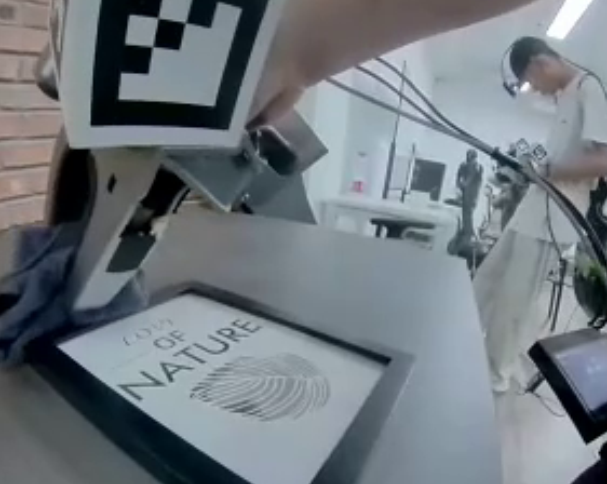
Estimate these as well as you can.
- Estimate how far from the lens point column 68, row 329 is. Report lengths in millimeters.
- 182 millimeters from the camera.
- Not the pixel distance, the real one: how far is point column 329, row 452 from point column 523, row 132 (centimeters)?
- approx 532.4 centimeters
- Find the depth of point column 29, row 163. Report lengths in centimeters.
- Close to 56.7 centimeters.
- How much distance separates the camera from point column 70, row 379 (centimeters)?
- I'd estimate 14.0 centimeters.
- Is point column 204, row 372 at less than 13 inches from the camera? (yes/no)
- yes
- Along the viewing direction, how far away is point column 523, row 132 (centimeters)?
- 423.1 centimeters.
